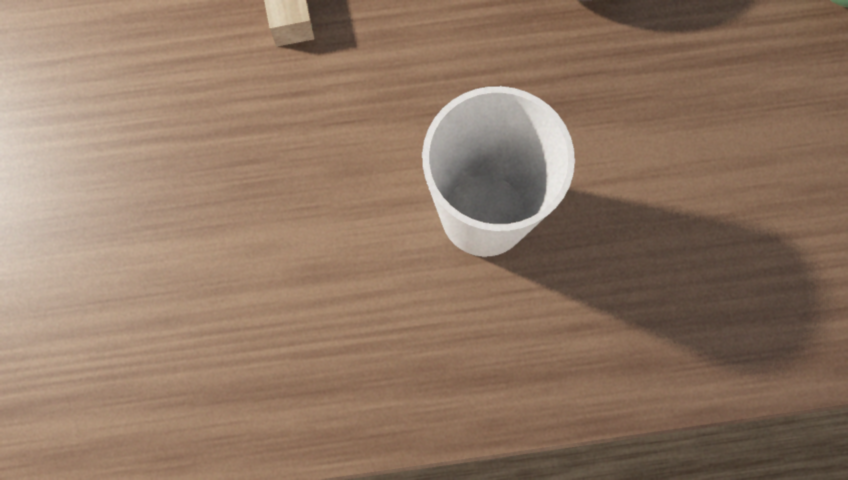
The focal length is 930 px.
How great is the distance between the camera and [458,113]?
1.498 ft

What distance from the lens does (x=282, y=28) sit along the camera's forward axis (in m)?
0.544

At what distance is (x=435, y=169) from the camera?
47.0 cm

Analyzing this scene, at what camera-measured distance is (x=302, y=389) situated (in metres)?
0.515

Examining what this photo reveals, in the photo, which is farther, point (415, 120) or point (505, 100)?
point (415, 120)

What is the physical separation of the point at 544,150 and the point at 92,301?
0.877 feet

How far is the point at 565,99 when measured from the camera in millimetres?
556

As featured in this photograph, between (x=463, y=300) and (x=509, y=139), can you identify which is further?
(x=463, y=300)

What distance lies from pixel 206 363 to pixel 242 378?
22mm

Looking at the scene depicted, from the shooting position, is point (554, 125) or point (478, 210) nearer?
point (554, 125)

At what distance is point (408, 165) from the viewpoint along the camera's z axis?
54.6cm

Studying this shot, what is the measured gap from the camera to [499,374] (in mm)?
517

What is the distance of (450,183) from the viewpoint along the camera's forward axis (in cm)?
52.3

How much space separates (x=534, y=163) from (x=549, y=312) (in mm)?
89

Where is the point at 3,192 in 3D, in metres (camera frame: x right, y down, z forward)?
(-0.245, -0.028, 0.542)

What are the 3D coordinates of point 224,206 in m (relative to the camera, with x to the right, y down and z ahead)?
(-0.116, -0.019, 0.540)

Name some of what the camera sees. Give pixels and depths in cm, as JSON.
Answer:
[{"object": "cup", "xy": [496, 167], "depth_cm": 52.8}]

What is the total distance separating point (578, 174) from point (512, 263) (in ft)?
0.219
